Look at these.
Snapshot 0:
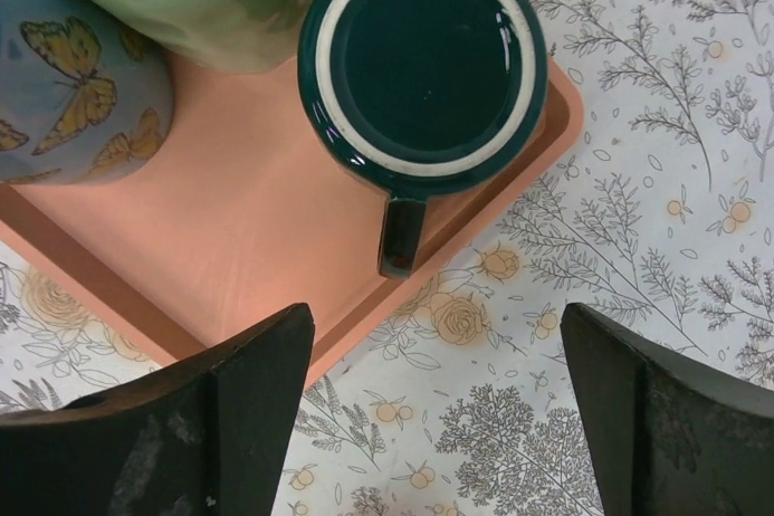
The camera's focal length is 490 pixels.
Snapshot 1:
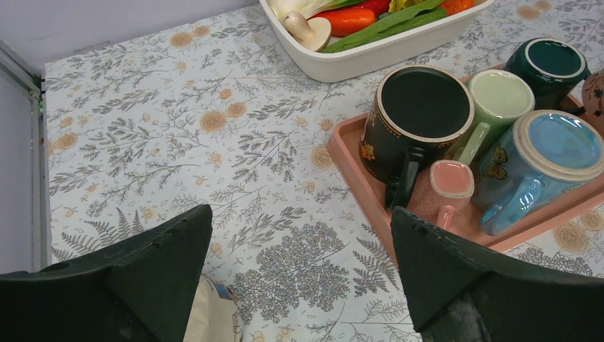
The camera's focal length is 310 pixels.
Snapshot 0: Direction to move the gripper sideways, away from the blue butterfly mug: right.
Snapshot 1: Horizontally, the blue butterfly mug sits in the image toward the right.
